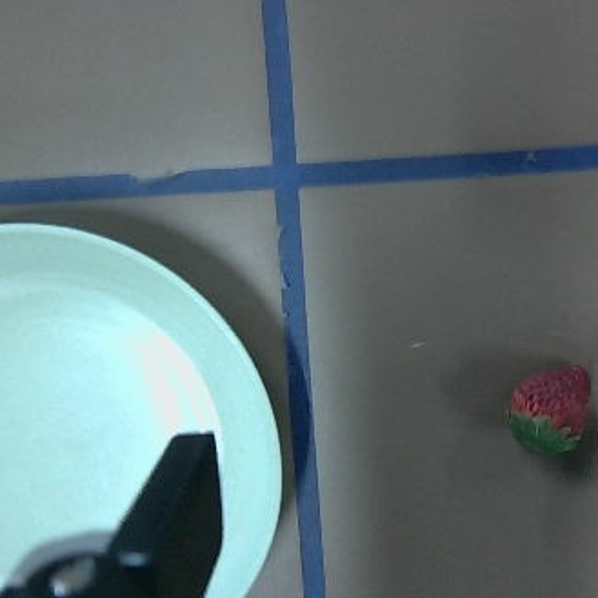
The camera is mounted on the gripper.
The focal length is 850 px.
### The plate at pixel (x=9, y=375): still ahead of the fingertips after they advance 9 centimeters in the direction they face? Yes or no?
Yes

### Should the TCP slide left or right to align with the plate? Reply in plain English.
With respect to the fingers, the plate is located on the left.

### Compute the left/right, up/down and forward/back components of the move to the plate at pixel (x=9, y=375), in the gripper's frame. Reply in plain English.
The fingertips will meet the plate at pixel (x=9, y=375) after a gripper-frame move of 18.2 centimeters left, 5.4 centimeters down and 18.2 centimeters forward.

